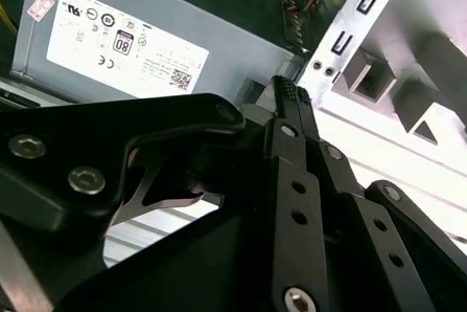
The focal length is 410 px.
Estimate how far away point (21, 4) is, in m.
0.333
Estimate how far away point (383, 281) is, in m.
0.076
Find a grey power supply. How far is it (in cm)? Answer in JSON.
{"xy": [136, 12], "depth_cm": 20.5}
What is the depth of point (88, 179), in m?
0.075
